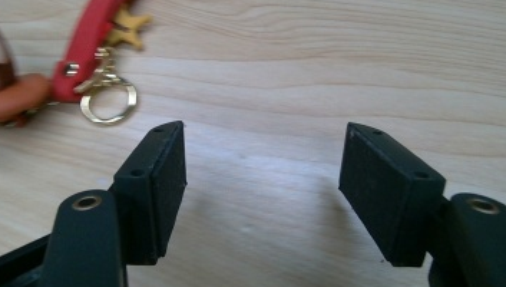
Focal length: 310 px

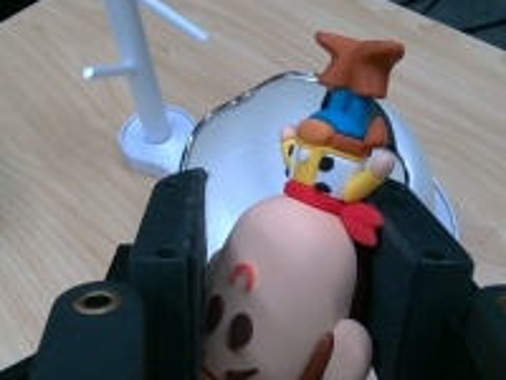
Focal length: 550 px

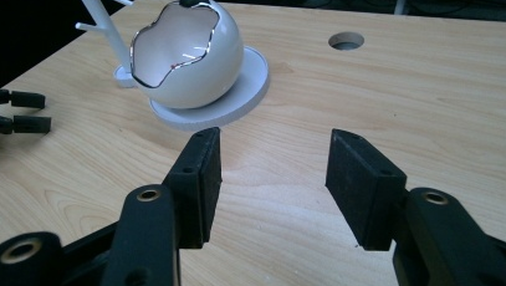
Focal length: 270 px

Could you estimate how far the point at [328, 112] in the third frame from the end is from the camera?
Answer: Around 13.3 centimeters.
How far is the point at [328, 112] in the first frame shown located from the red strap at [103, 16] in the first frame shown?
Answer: About 11.0 centimeters.
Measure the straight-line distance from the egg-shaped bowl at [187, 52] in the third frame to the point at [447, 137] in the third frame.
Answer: Estimated: 31.0 centimeters.
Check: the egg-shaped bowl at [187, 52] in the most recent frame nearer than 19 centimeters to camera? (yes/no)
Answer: No
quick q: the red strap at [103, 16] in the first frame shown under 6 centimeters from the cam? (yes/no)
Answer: No
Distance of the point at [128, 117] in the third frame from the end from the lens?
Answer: 13.1 centimeters.
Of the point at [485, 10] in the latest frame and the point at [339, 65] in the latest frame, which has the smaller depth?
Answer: It looks like the point at [339, 65] in the latest frame is nearer.
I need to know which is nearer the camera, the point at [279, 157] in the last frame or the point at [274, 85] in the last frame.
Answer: The point at [279, 157] in the last frame is in front.
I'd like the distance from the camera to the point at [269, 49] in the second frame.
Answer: 48.2 centimeters from the camera.
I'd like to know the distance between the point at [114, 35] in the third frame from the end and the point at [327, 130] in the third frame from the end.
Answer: About 10.9 centimeters apart.
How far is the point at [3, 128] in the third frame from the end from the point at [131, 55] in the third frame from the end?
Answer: Approximately 6.3 centimeters.
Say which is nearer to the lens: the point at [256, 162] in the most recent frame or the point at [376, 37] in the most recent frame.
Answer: Going with the point at [256, 162] in the most recent frame.
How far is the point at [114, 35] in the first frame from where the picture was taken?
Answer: 14.5 centimeters.
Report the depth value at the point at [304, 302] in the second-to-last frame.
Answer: 8.3 centimeters from the camera.
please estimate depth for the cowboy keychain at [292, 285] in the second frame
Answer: About 8.4 centimeters.
